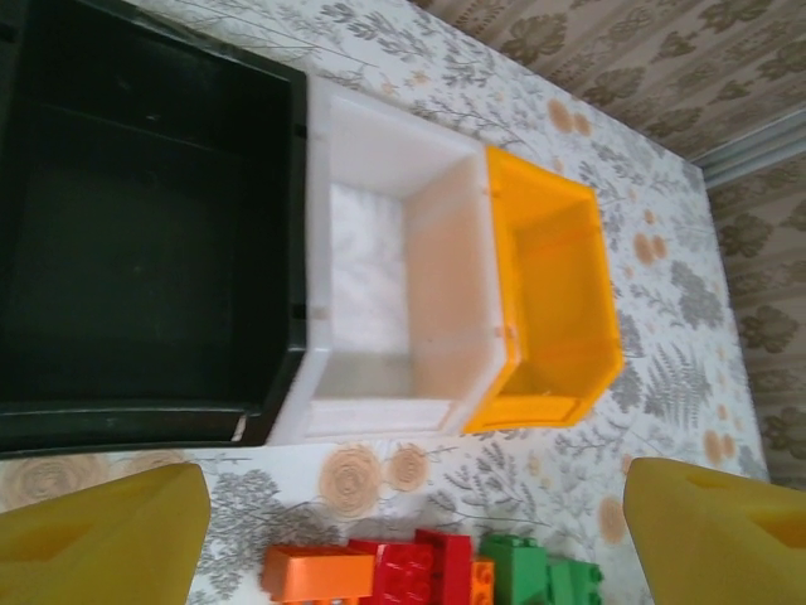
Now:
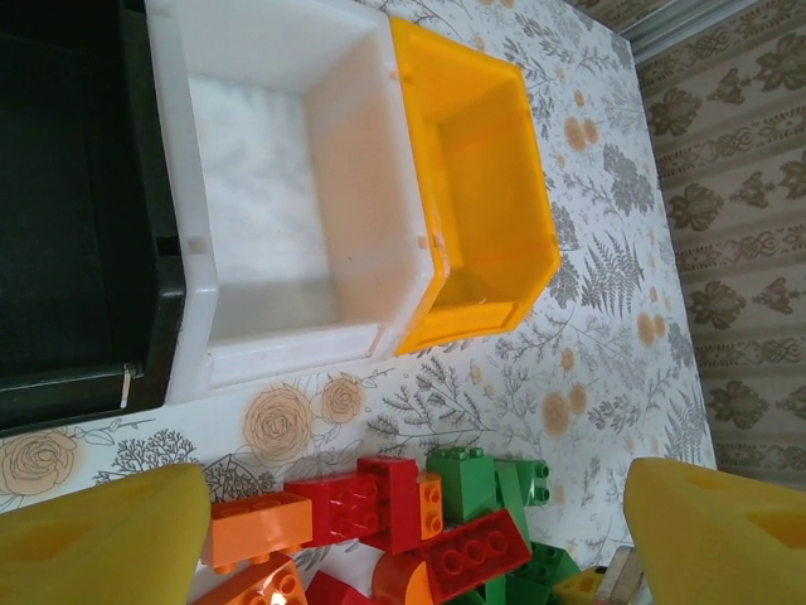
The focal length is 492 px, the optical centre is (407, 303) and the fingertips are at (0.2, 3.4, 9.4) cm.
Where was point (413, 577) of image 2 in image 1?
out of view
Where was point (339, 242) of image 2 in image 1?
[421, 325]
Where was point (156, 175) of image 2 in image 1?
[298, 255]
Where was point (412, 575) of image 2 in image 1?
out of view
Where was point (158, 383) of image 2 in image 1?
[267, 424]
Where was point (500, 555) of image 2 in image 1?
out of view
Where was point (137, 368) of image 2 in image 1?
[255, 408]
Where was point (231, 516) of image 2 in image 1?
[303, 557]
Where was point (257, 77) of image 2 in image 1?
[369, 184]
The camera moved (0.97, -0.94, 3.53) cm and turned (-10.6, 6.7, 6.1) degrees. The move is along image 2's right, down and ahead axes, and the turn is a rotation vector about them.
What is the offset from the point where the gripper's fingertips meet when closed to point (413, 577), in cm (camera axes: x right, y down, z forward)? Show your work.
Same point in image 1: out of view, so can't triangulate
Depth ≈ 26.7 cm
Right of the camera = (x − centre x) × depth ÷ focal length = (413 − 407) × 26.7 ÷ 492 = 0.3 cm
Down from the camera = (y − centre y) × depth ÷ focal length = (577 − 303) × 26.7 ÷ 492 = 14.9 cm
From the fingertips = (right, down, depth) − fingertips = (0.3, 14.9, 26.7) − (0.2, 3.4, 9.4) = (0.1, 11.5, 17.3) cm
If I closed now, would that point be between the fingertips? no
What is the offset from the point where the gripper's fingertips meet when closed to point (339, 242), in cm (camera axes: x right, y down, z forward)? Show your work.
Same point in image 1: (421, 325)
Lens distortion: small
With the camera's turn undone = (421, 325) rotated by (10.6, -6.7, -6.1) degrees = (361, 235)
Disparity in x = 361 − 339 = 22 px
Pixels from centre = 361 − 407 = -46 px
Depth = (focal length × move right − pixels from centre × move ahead) ÷ disparity = (492 × 0.97 − (-46) × 3.53) ÷ 22 = (477.24 − (-162.38)) ÷ 22 = 639.62 ÷ 22 = 29.1 cm
Right of the camera = (x − centre x) × depth ÷ focal length = (339 − 407) × 29.1 ÷ 492 = -4.0 cm
Down from the camera = (y − centre y) × depth ÷ focal length = (242 − 303) × 29.1 ÷ 492 = -3.6 cm
From the fingertips = (right, down, depth) − fingertips = (-4.0, -3.6, 29.1) − (0.2, 3.4, 9.4) = (-4.2, -7.0, 19.7) cm
If I closed now, would that point be between the fingertips? no
